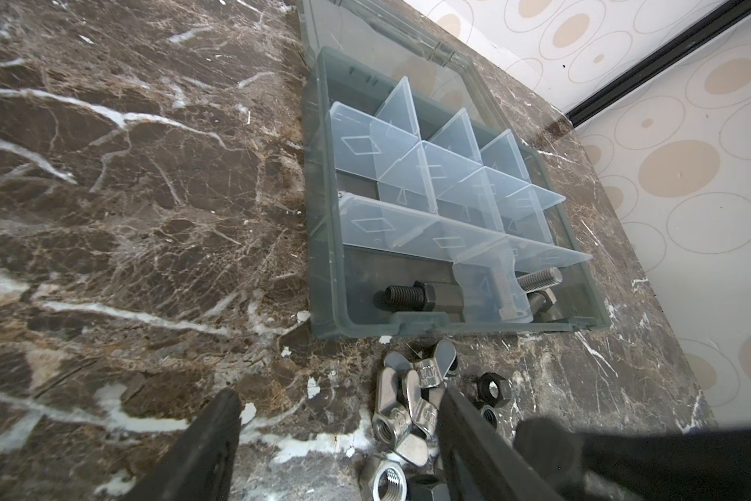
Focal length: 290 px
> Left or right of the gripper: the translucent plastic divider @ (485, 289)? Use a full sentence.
From the hand's current position, the translucent plastic divider @ (485, 289) is to the right.
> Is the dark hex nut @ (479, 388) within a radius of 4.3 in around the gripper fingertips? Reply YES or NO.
NO
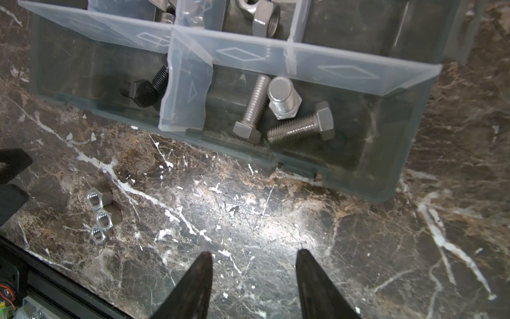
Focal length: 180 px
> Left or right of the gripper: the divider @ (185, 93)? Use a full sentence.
From the hand's current position, the divider @ (185, 93) is to the left.
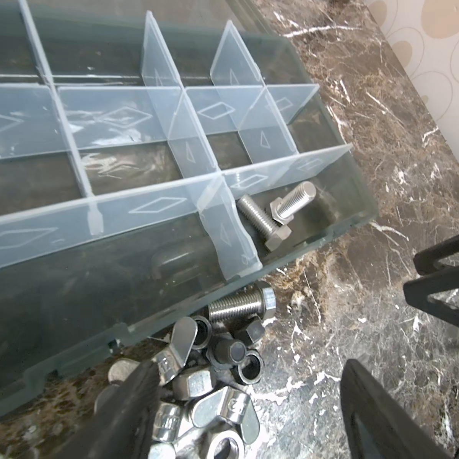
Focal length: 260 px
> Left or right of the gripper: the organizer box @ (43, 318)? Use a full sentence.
From the hand's current position, the organizer box @ (43, 318) is to the left.
